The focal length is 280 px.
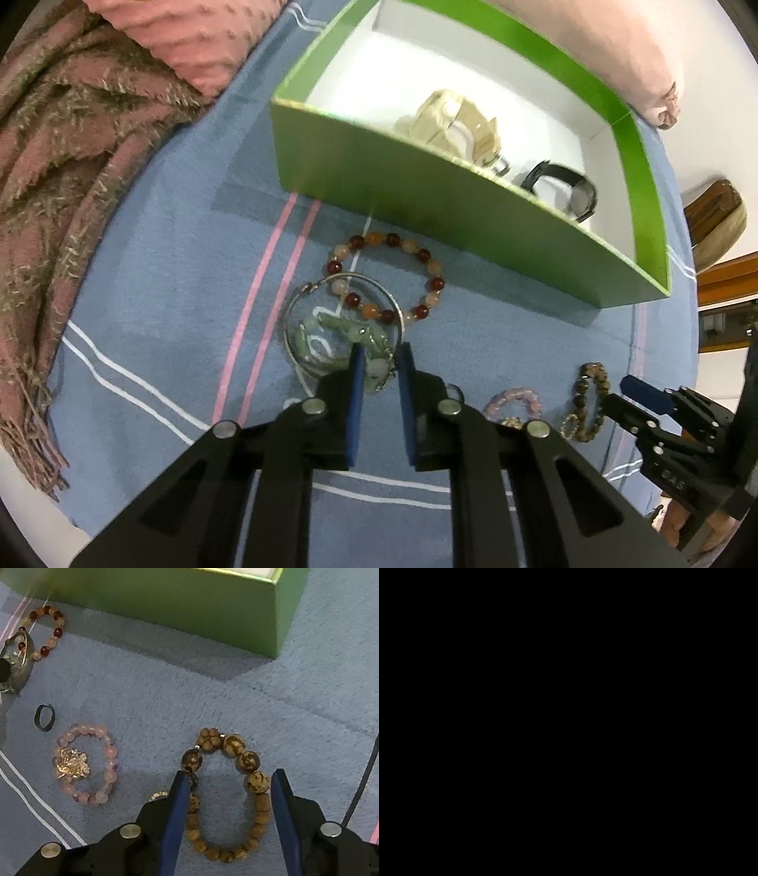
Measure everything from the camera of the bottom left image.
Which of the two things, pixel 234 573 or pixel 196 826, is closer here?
pixel 234 573

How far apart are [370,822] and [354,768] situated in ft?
0.106

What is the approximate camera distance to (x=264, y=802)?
0.139 metres

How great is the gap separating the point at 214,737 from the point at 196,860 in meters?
0.072

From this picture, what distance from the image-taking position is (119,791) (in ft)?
0.549

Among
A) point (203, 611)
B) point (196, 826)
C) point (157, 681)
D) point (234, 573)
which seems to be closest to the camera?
point (234, 573)

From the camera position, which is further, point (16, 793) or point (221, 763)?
point (16, 793)

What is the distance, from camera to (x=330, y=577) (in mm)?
145

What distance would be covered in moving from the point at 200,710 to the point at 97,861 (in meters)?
0.107

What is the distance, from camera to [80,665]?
0.627 ft

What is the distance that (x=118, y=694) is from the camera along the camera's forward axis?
177mm

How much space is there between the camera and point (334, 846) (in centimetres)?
6.4

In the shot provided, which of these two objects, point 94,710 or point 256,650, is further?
point 94,710

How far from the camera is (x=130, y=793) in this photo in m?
0.165

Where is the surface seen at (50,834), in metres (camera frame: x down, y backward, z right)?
(0.084, -0.180, -0.107)

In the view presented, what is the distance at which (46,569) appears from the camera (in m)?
0.141

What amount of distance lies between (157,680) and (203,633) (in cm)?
4.0

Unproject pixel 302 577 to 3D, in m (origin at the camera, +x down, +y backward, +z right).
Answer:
(-0.079, -0.128, 0.059)

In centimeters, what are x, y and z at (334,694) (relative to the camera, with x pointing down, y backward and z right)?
(-1.5, -13.7, 7.9)

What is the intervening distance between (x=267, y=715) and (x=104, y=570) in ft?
0.376

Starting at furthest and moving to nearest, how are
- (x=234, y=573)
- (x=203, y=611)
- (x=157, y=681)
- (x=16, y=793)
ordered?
(x=16, y=793) > (x=157, y=681) > (x=203, y=611) > (x=234, y=573)

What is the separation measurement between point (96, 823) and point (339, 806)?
0.148 metres

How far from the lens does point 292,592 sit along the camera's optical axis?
0.115 m
